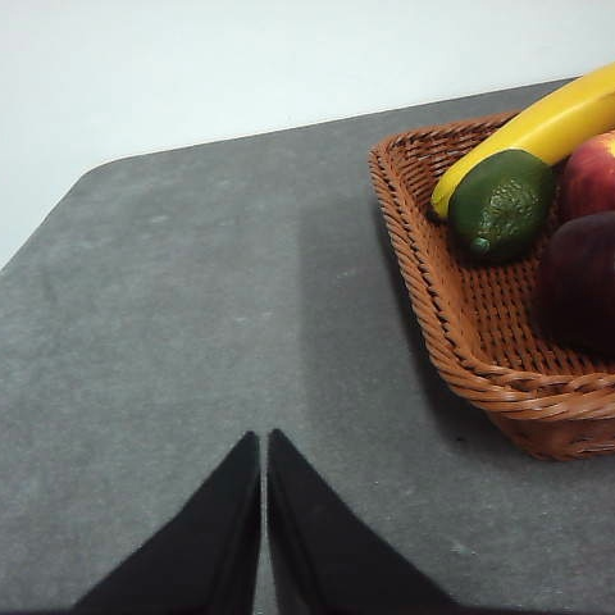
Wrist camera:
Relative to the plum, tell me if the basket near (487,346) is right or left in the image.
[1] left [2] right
[1] left
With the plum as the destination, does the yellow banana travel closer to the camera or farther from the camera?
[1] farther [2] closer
[2] closer
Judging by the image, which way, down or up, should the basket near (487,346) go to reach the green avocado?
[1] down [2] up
[2] up
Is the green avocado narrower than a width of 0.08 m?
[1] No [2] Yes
[2] Yes
